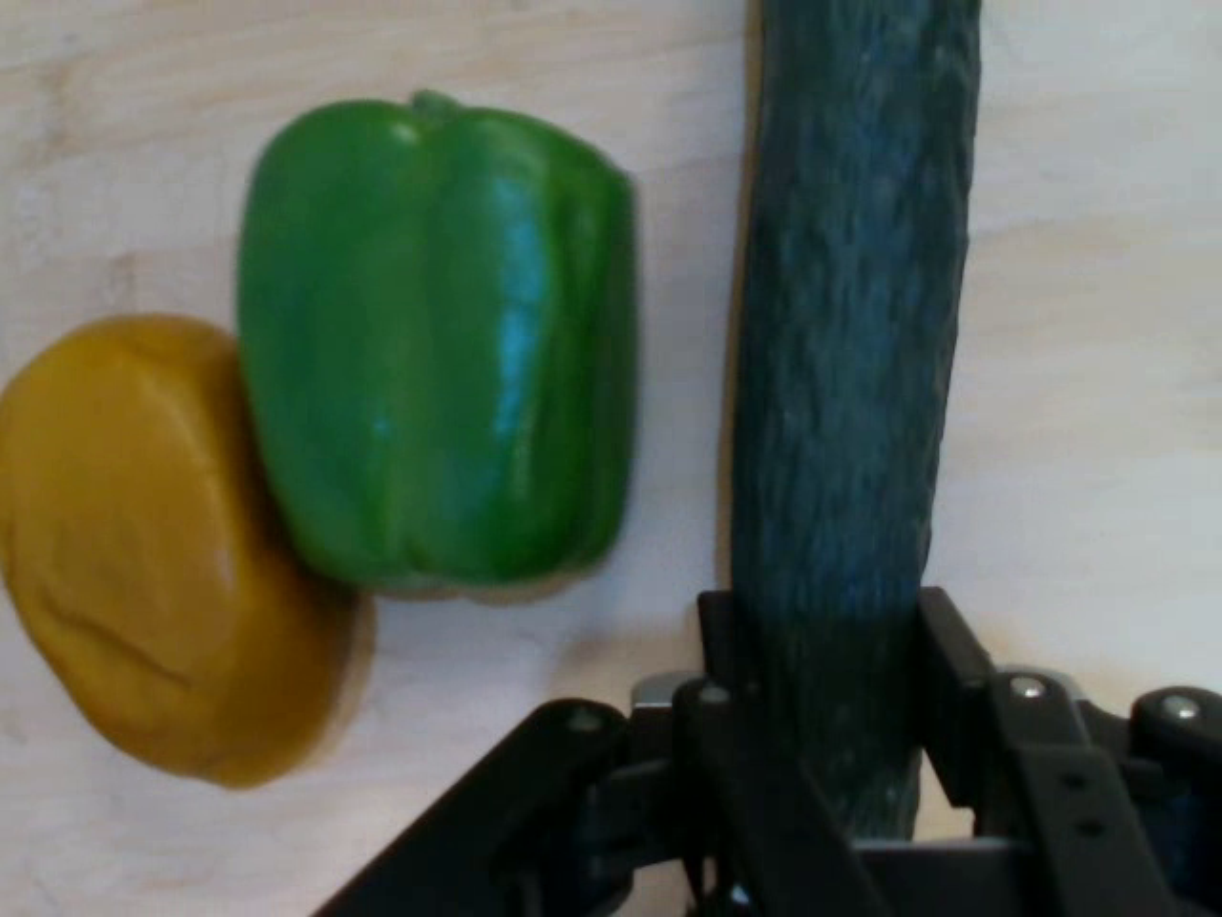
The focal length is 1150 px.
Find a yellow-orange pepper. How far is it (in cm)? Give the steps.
Location: (151, 556)
Edges: (56, 342), (277, 776)
Apparent size = √((277 − 56)² + (776 − 342)²) = 487 px
Physical size ≈ 8.2 cm
Distance = focal length × physical size ÷ apparent size = 1150 × 8.2 ÷ 487 = 19.4 cm
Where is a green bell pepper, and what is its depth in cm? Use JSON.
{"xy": [445, 344], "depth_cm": 16.7}
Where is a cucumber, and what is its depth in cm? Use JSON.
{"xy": [850, 421], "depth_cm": 16.9}
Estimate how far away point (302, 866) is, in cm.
24.3
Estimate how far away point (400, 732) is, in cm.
24.1
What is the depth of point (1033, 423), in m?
0.23
